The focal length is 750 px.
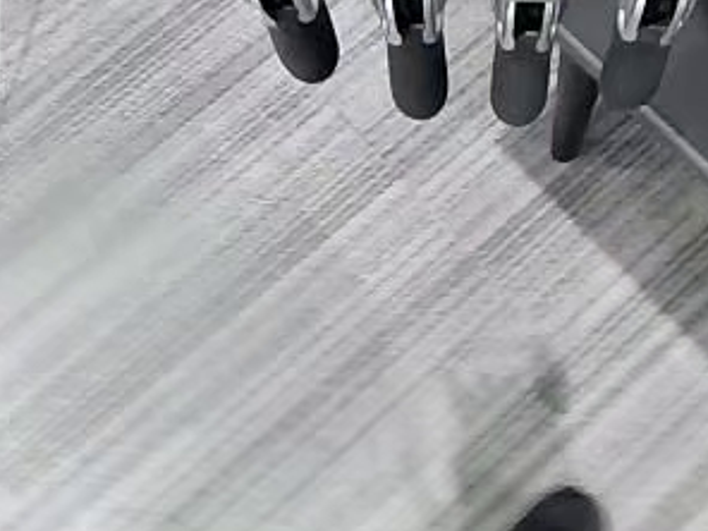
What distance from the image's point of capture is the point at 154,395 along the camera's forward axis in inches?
24.95

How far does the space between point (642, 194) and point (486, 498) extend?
0.280 m

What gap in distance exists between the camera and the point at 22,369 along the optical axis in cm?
65.9

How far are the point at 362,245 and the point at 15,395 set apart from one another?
0.295m

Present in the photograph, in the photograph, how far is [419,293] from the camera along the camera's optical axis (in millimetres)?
613

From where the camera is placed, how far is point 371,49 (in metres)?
0.673

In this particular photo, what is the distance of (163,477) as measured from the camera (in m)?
0.619

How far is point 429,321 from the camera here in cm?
60.7

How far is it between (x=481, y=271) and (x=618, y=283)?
0.373 ft

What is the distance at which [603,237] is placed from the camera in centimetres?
60.2

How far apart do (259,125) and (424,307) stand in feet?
0.714

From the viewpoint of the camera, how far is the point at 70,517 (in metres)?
0.625

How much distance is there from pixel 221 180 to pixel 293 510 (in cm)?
27.6

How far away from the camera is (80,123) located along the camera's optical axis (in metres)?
0.700

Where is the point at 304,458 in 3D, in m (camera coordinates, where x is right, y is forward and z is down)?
(-0.034, 0.600, 0.148)

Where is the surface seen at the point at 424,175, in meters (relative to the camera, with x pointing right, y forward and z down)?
(0.062, 0.638, -0.076)

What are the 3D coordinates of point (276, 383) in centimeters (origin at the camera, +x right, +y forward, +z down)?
(-5.7, 61.7, 9.4)

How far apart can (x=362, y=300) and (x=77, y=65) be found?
1.105 ft
